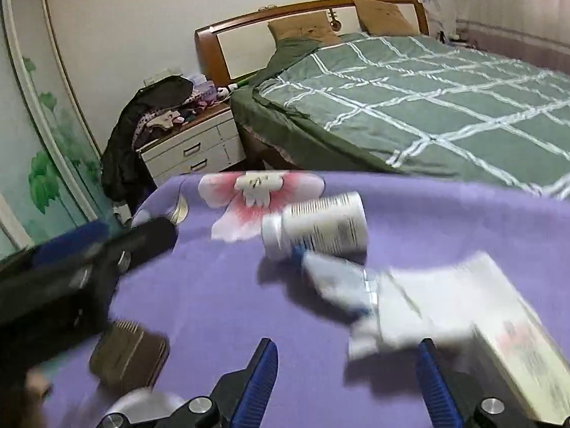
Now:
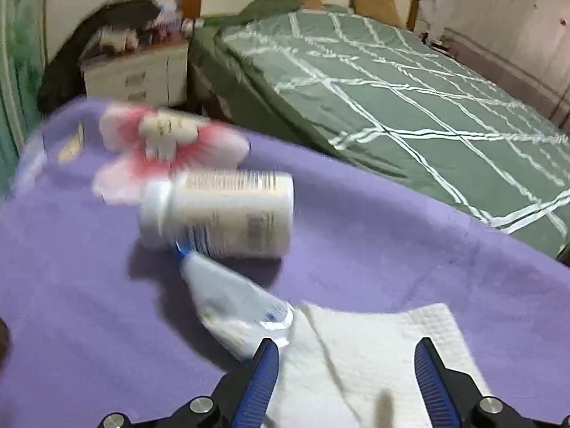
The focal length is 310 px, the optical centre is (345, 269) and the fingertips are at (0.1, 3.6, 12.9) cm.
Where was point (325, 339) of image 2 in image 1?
[403, 287]
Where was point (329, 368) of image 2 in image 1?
[409, 304]
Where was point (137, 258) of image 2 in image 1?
[264, 269]
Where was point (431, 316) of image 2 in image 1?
[477, 262]
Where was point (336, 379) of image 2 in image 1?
[414, 310]
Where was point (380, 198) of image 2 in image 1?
[422, 191]
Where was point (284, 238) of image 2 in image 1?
[363, 232]
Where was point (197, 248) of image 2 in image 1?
[309, 249]
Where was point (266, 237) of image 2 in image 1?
[351, 234]
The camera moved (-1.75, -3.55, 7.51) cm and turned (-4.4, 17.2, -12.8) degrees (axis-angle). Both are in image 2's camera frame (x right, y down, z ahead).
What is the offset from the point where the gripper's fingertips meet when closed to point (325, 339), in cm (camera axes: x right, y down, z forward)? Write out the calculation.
Same point in image 1: (403, 287)
Lens distortion: small
Without the rotation = (403, 287) rotated by (4.4, -17.2, 12.8) degrees = (307, 265)
Disparity in y = 265 - 339 = -74 px
Pixels from centre = 265 - 269 = -4 px
Depth = (focal length · move down - pixels from centre · move ahead) / disparity = (310 · (-3.55) - (-4) · 7.51) / (-74) = (-1100.5 - (-30.04)) / (-74) = -1070.46 / (-74) = 14.5 cm
Right of the camera = (x - centre x) · depth / focal length = (325 - 345) · 14.5 / 310 = -0.9 cm
Down from the camera = (y - centre y) · depth / focal length = (339 - 269) · 14.5 / 310 = 3.3 cm
From the fingertips = (right, down, depth) - fingertips = (-0.9, 3.3, 14.5) - (0.1, 3.6, 12.9) = (-1.0, -0.3, 1.6) cm
Would closing now pinch that exact spot? no
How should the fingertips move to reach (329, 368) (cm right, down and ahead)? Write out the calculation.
Same point in image 1: (409, 304)
Lens distortion: small
Without the rotation = (409, 304) rotated by (4.4, -17.2, 12.8) degrees = (309, 282)
Disparity in y = 282 - 368 = -86 px
Pixels from centre = 282 - 269 = 13 px
Depth = (focal length · move down - pixels from centre · move ahead) / disparity = (310 · (-3.55) - 13 · 7.51) / (-86) = (-1100.5 - 97.63) / (-86) = -1198.13 / (-86) = 13.9 cm
Right of the camera = (x - centre x) · depth / focal length = (329 - 345) · 13.9 / 310 = -0.7 cm
Down from the camera = (y - centre y) · depth / focal length = (368 - 269) · 13.9 / 310 = 4.4 cm
From the fingertips = (right, down, depth) - fingertips = (-0.7, 4.4, 13.9) - (0.1, 3.6, 12.9) = (-0.8, 0.8, 1.0) cm
Would closing now pinch that exact spot? maybe
